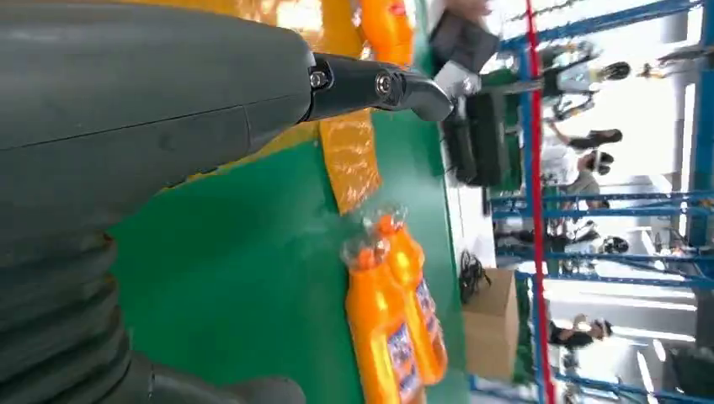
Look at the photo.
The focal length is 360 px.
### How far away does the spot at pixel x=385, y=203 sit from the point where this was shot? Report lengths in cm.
I'd estimate 56cm.

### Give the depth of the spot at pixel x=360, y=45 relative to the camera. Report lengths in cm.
Depth: 50cm.

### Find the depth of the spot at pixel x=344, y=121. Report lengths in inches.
Roughly 18in from the viewpoint.

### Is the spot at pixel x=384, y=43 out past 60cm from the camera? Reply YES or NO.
NO.

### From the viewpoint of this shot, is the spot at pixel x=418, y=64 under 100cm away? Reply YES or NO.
YES.

